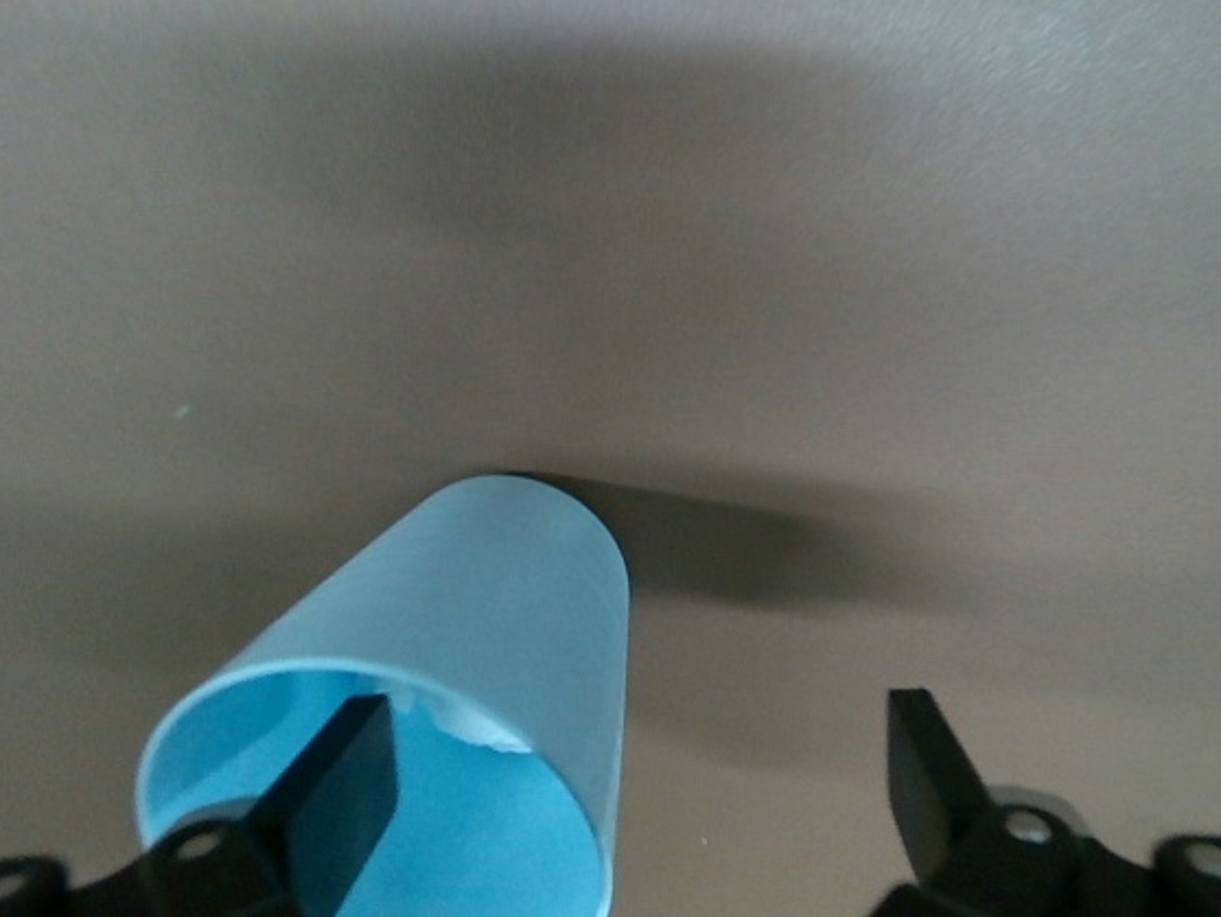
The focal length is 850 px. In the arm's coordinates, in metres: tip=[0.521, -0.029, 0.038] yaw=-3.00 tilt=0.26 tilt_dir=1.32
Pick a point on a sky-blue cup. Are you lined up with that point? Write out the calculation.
Sky-blue cup: at (482, 611)
Where the gripper would land: (643, 703)
Offset right in the image ~ -0.023 m
Offset up in the image ~ 0.032 m
Image right, in the arm's axes = (cos(yaw), sin(yaw)) = (cos(-3.00), sin(-3.00)) = (-0.990, -0.141)
Image up, in the arm's axes = (-sin(yaw), cos(yaw)) = (0.141, -0.990)
Move = offset right * image right + offset up * image up = -0.023 * (-0.990, -0.141) + 0.032 * (0.141, -0.990) = (0.027, -0.028) m
Target = tip + move = (0.521, -0.029) + (0.027, -0.028) = (0.548, -0.057) m
Length of the move = sqrt(0.027**2 + (-0.028)**2) = 0.039 m
Lined up (within 0.02 m)? 0.039 >= 0.02, so no
